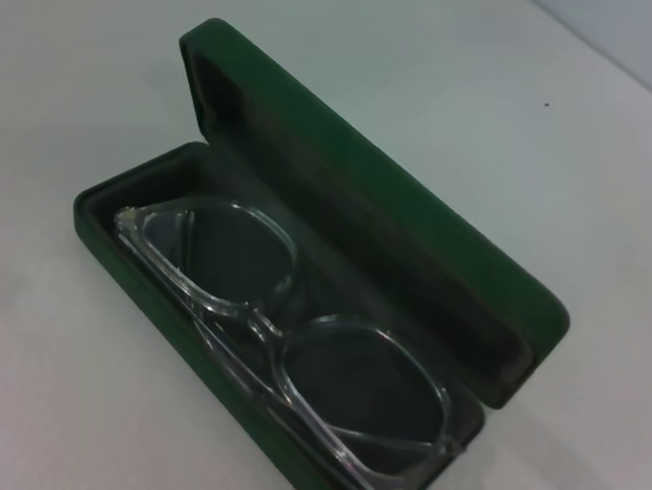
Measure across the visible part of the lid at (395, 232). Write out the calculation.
Actual size ≈ 15.8 cm
Endpoints: (186, 35), (537, 366)
Size in pixels = √((537 − 186)² + (366 − 35)²) = 482 px
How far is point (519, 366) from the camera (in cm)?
22.3
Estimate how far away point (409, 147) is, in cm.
36.1
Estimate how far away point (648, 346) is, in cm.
31.1
